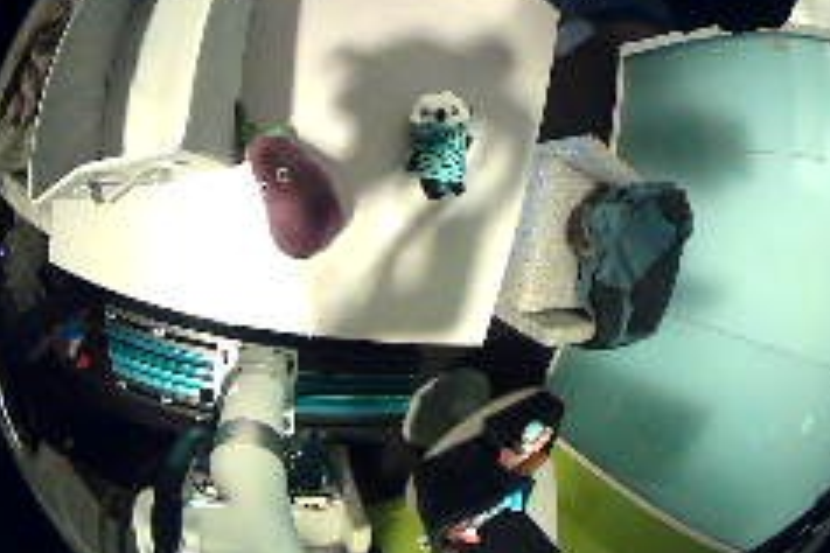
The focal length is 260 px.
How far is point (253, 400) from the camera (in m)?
0.270
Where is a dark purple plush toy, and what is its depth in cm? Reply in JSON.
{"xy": [299, 194], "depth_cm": 24.0}
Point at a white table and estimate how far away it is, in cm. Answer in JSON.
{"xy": [429, 267], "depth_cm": 41.7}
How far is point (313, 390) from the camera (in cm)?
39.4
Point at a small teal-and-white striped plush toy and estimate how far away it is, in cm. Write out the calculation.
Pixel: (443, 141)
Opposite edges: (437, 198), (445, 93)
Span in pixels = √((445 − 437)² + (198 − 93)²) = 105 px
Real span ≈ 14.4 cm
Distance = focal length × real span ÷ span in pixels = 260 × 14.4 ÷ 105 = 35.7 cm
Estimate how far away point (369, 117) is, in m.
0.334
